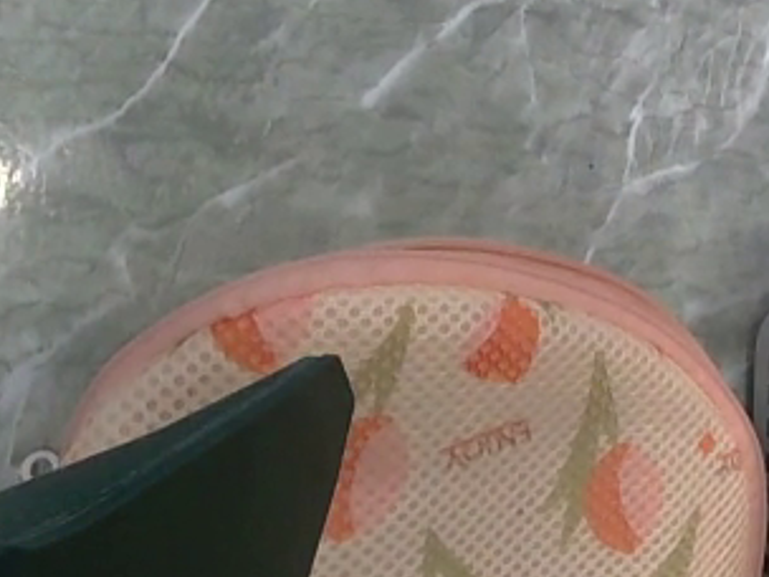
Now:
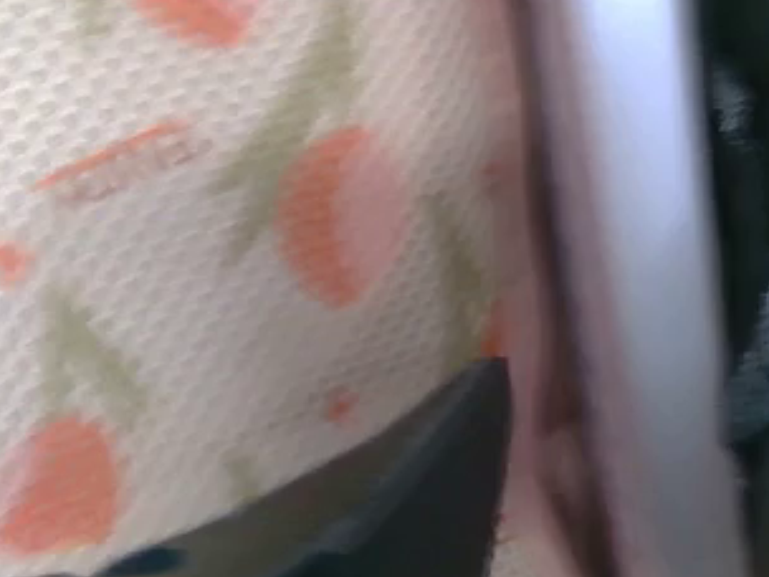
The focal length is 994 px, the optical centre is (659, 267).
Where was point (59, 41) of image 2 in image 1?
[551, 545]
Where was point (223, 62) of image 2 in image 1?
[628, 559]
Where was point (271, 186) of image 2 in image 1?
out of view
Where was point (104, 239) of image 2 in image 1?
out of view
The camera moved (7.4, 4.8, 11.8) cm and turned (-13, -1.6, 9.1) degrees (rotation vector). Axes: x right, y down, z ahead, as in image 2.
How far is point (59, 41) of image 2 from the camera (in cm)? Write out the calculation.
Match in image 1: (551, 545)
Lens distortion: too large to triangulate
Estimated depth: about 14.2 cm
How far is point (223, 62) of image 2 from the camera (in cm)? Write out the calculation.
Match in image 1: (628, 559)
Lens distortion: small
Corrected for the turn = (628, 559) rotated by (13, 1.6, -9.1) degrees = (684, 325)
Shift in x = 684 - 223 = 461 px
Pixels from centre = 684 - 659 = 25 px
Depth = (focal length * move right - pixels from centre * move ahead) / shift = (994 * 7.4 - 25 * 11.8) / 461 = (7355.6 - 295) / 461 = 7060.6 / 461 = 15.3 cm
